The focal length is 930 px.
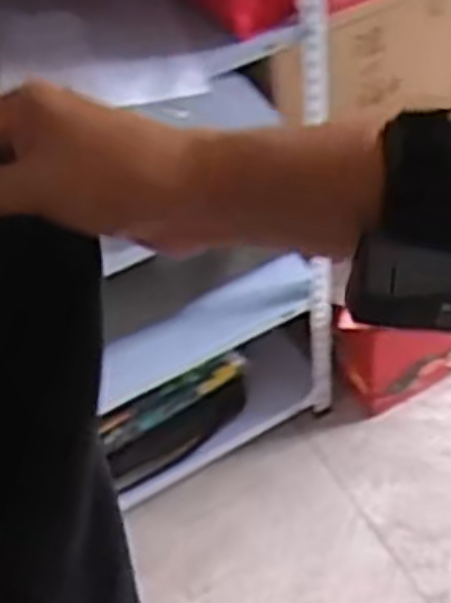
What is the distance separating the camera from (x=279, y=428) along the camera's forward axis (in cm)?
156.5

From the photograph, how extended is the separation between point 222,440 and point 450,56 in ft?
2.408

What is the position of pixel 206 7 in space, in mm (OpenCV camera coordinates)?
(-20, -320, 993)

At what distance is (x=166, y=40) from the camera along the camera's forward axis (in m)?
1.029

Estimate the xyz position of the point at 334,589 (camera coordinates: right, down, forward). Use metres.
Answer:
(0.168, 0.433, 1.445)

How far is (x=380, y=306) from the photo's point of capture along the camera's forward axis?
354mm

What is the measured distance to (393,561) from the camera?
1.437 meters

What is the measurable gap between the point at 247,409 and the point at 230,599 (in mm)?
286

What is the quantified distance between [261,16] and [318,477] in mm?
803

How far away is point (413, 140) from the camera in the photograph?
376 millimetres

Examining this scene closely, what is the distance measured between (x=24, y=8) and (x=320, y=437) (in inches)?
33.96

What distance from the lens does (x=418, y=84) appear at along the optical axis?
4.888 ft

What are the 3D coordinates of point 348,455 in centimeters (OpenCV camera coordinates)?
(20.4, 24.9, 154.1)

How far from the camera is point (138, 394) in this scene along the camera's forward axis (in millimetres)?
1448

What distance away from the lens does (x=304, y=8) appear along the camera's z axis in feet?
3.302

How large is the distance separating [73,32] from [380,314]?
2.501ft

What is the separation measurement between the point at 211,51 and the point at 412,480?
2.683ft

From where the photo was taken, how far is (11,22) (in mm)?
1005
